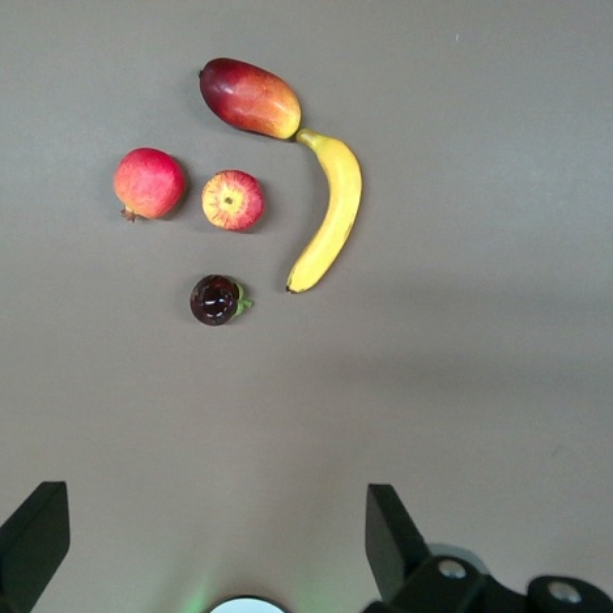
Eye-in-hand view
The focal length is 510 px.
To point straight at the apple at column 231, row 195, the robot's hand shifts in its camera picture up.
The fingertips would come level with the apple at column 231, row 195 after a forward move of 0.415 meters.
